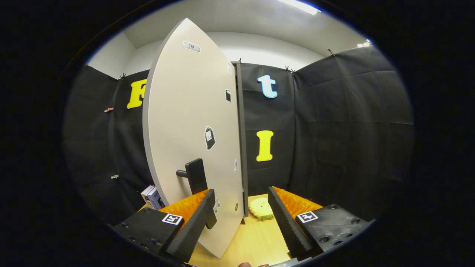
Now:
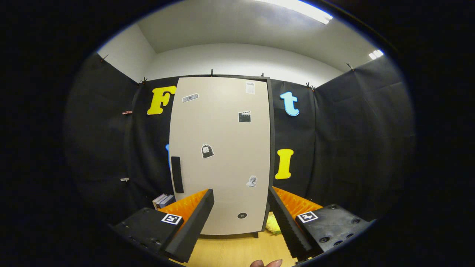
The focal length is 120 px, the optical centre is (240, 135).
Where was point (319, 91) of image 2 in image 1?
[298, 74]
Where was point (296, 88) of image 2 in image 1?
[275, 72]
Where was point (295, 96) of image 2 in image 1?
[274, 79]
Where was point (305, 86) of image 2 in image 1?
[285, 70]
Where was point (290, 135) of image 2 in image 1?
[268, 116]
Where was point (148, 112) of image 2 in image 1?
[128, 106]
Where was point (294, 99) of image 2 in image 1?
[273, 82]
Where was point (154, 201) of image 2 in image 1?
[142, 193]
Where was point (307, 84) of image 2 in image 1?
[286, 68]
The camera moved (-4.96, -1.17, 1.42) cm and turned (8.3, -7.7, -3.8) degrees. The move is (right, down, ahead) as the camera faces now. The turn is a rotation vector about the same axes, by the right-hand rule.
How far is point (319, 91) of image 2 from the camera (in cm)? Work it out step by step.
Match in image 1: (298, 74)
Lens distortion: too large to triangulate
Depth ≈ 104.3 cm
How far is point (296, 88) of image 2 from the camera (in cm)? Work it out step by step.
Match in image 1: (275, 72)
Lens distortion: too large to triangulate
Depth ≈ 112.9 cm
